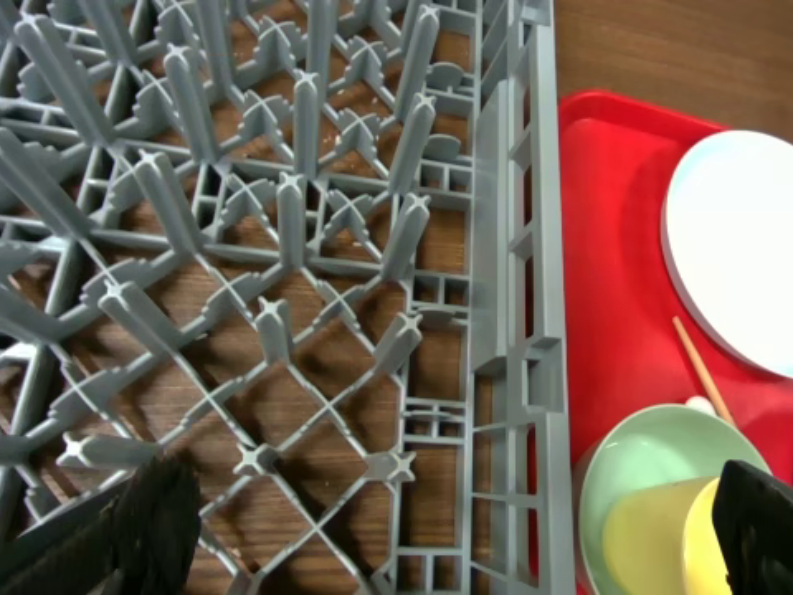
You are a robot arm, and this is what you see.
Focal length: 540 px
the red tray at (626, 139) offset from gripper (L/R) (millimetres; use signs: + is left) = -122
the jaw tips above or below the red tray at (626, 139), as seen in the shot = below
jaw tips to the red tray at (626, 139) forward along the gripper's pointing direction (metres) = 0.33
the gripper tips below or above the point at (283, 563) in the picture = above
